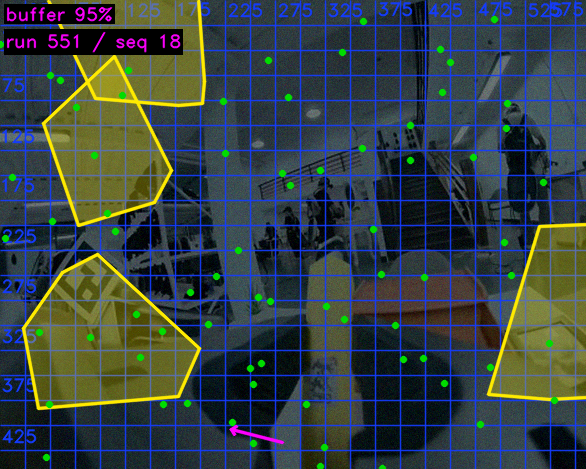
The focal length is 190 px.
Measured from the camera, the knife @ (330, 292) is 0.1m away.
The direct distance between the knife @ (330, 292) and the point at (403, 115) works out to 7.3m.
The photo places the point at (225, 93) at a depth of 1.7m.
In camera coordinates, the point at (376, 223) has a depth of 2.8m.
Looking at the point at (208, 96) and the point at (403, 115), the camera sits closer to the point at (208, 96).
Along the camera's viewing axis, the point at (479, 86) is 1.6m out.
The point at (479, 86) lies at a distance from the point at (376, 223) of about 3.0m.
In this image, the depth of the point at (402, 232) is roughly 3.1m.
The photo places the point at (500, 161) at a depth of 2.0m.
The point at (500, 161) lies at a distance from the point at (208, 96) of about 4.7m.
